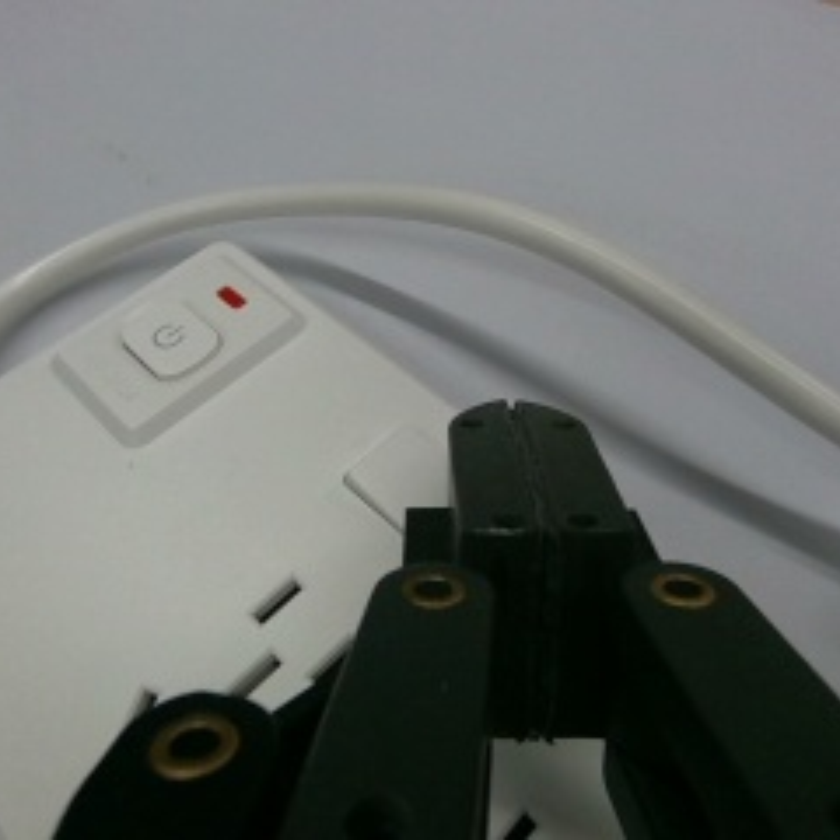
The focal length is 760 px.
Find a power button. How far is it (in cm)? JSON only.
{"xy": [169, 337], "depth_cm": 13.4}
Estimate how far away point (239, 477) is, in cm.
11.9
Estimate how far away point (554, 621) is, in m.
0.077
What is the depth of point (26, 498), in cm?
11.9
